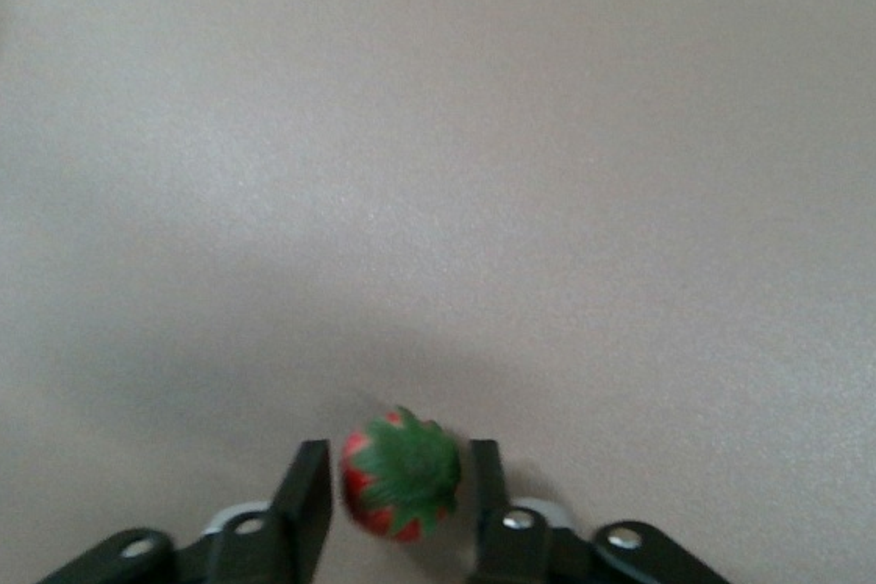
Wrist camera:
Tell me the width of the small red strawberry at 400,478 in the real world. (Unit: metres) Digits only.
0.030
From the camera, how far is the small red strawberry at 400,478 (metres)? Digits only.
0.146
